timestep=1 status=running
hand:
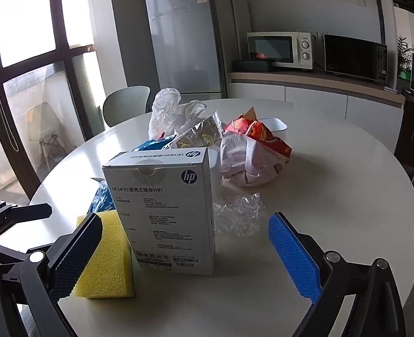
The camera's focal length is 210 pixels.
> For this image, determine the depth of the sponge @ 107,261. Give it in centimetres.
about 15.9 cm
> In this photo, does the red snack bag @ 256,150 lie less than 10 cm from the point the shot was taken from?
nope
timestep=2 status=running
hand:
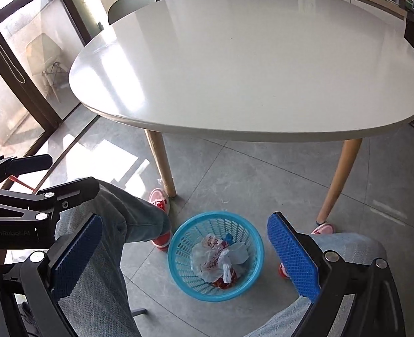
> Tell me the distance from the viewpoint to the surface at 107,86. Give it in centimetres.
about 20.9 cm
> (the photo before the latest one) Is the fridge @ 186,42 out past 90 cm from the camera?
yep
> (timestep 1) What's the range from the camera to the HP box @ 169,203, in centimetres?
about 14.2 cm
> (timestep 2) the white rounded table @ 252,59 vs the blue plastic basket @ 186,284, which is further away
the blue plastic basket
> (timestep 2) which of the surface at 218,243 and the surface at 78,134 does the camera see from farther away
the surface at 78,134
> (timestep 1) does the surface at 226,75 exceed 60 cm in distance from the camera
yep
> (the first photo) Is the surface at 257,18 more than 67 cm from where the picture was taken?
yep
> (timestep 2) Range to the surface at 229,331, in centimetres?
about 59.1 cm
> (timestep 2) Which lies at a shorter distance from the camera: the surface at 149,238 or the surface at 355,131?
the surface at 355,131
